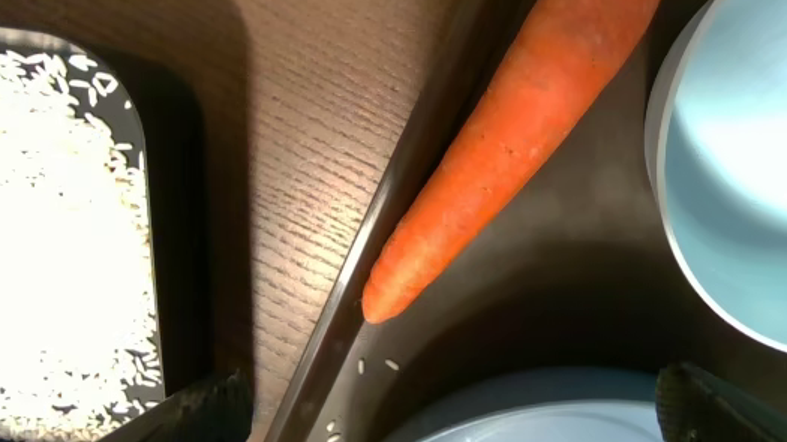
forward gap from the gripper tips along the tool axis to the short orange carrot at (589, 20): 6 cm.
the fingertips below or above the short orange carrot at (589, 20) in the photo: Below.
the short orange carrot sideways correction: Right 4 cm.
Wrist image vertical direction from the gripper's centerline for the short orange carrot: Up.
